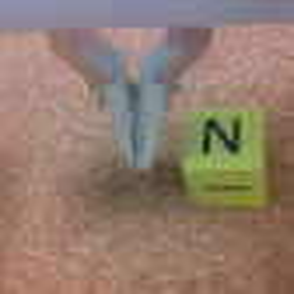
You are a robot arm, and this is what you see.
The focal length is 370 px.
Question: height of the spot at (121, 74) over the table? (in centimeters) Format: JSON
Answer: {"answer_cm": 7.0}

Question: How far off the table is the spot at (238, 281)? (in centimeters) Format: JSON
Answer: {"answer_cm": 0.0}

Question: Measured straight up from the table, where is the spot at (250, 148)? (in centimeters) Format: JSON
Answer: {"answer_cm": 4.2}

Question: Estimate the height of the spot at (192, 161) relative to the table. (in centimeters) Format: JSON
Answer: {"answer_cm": 4.1}

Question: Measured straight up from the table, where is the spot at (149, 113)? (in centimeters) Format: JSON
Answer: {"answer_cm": 5.3}

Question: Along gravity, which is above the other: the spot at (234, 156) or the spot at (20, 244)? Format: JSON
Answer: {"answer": "spot at (234, 156)"}

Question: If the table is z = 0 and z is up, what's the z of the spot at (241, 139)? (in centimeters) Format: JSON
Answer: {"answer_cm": 4.3}

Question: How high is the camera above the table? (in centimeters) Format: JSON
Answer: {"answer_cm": 16.9}

